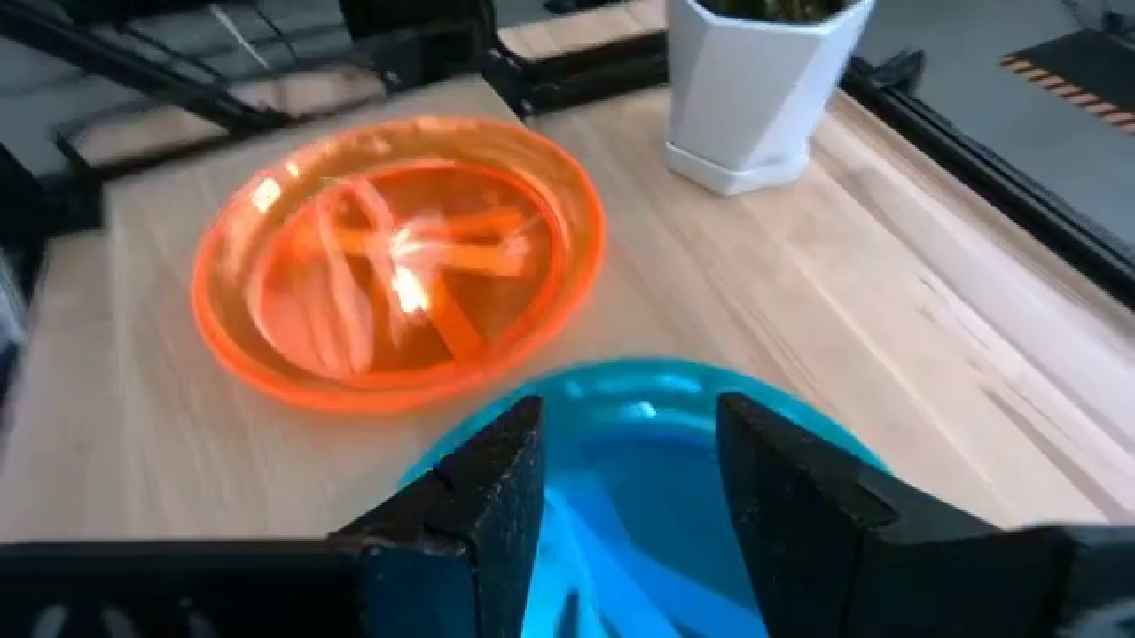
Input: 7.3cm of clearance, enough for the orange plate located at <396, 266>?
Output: no
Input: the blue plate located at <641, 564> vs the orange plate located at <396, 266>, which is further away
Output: The orange plate is the farther one.
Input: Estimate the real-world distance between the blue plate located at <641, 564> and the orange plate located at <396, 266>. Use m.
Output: ~0.148m
